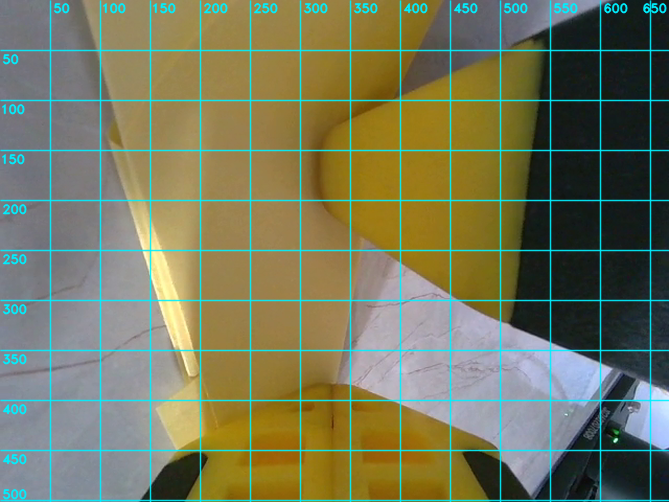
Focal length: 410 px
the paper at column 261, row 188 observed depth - 6.9 centimeters.
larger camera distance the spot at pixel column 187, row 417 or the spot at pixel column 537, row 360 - The spot at pixel column 537, row 360.
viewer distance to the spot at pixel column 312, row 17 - 6.7 centimeters.
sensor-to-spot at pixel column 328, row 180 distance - 7.2 centimeters.
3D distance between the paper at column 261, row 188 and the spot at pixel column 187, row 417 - 4.2 centimeters.
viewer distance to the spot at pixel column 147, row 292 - 6.2 centimeters.
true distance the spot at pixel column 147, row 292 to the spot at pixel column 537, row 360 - 19.0 centimeters.
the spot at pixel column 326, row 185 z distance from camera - 7.3 centimeters.
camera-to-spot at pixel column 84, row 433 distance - 6.1 centimeters.
